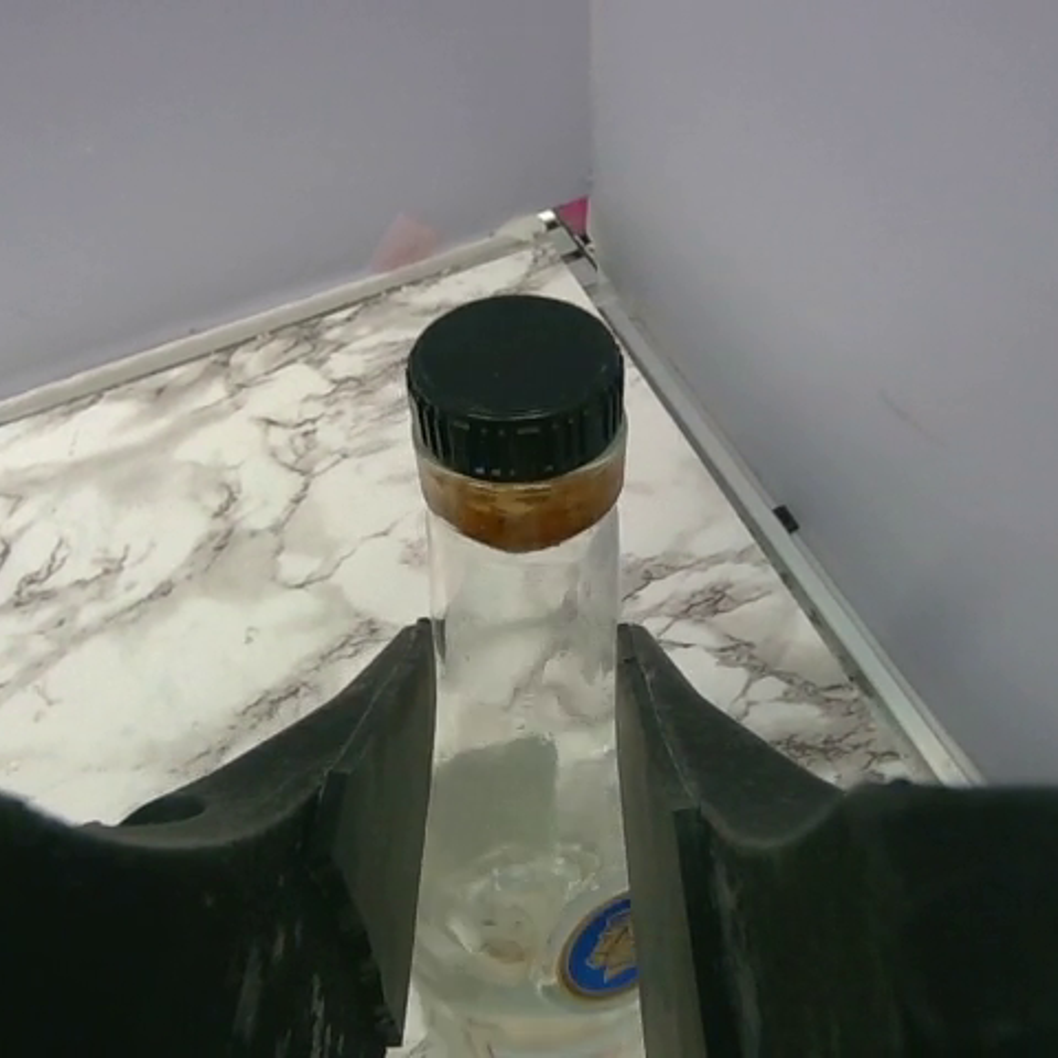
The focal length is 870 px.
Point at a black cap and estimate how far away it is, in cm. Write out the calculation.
Position in the image: (512, 373)
Edges: (408, 389), (622, 389)
Size in the image = 622 - 408 = 214 px
True size ≈ 2.7 cm
Distance from the camera = focal length × true size / size in the image = 870 × 2.7 / 214 = 11.0 cm
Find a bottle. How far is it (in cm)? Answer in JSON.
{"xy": [523, 953], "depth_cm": 16.5}
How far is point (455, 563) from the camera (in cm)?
13.0
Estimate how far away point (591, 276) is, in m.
0.488
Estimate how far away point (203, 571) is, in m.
0.387
